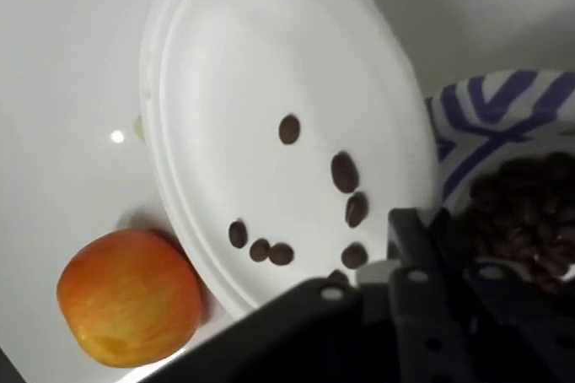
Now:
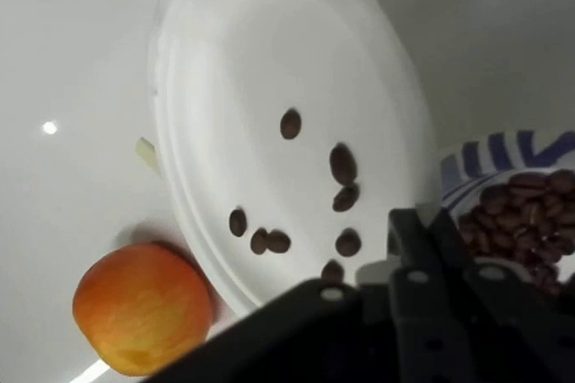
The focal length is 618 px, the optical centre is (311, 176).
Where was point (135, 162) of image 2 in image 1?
[134, 143]
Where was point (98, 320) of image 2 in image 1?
[77, 302]
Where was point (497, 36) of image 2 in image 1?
[495, 0]
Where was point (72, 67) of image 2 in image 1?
[78, 39]
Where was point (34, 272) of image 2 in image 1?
[46, 258]
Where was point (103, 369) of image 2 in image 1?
hidden
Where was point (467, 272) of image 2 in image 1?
on the gripper
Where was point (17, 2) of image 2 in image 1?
out of view
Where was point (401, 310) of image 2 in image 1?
on the gripper
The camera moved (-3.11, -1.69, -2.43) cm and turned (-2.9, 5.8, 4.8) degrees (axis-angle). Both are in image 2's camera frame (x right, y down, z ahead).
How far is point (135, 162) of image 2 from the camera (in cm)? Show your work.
In image 1: (134, 143)
Lens distortion: small
Without the rotation = (134, 143) rotated by (2.9, -5.8, -4.8) degrees = (60, 128)
Parallax in x = 60 - 135 = -75 px
Pixels from centre = 60 - 311 = -251 px
Depth = (focal length × move right - pixels from centre × move ahead) / parallax = (618 × (-3.11) - (-251) × (-2.43)) / (-75) = (-1921.98 - 609.93) / (-75) = -2531.91 / (-75) = 33.8 cm
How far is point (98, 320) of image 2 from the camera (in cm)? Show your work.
In image 1: (77, 302)
Lens distortion: small
Without the rotation = (77, 302) rotated by (2.9, -5.8, -4.8) degrees = (16, 297)
Parallax in x = 16 - 98 = -82 px
Pixels from centre = 16 - 311 = -295 px
Depth = (focal length × move right - pixels from centre × move ahead) / parallax = (618 × (-3.11) - (-295) × (-2.43)) / (-82) = (-1921.98 - 716.85) / (-82) = -2638.83 / (-82) = 32.2 cm
